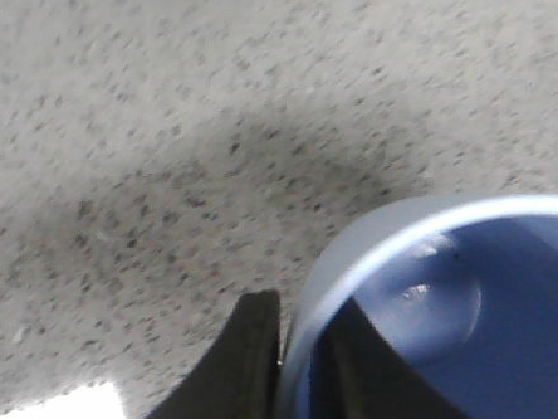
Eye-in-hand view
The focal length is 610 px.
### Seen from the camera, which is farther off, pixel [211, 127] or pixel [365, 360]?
pixel [211, 127]

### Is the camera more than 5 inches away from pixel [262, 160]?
yes

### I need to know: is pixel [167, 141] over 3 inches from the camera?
yes

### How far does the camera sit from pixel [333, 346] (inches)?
3.8

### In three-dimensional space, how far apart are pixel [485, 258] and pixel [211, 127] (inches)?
3.9

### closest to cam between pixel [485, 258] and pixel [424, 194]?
pixel [485, 258]

